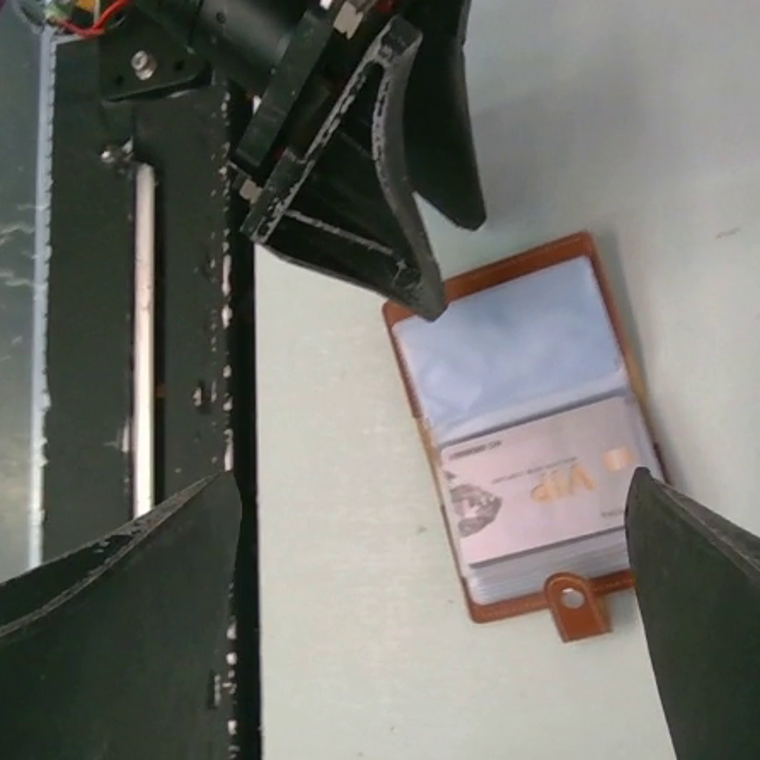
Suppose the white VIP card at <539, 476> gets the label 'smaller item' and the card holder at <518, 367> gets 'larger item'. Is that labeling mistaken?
No
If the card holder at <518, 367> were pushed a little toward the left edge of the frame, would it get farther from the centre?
No
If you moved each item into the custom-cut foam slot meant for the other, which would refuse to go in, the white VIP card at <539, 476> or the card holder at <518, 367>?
The card holder
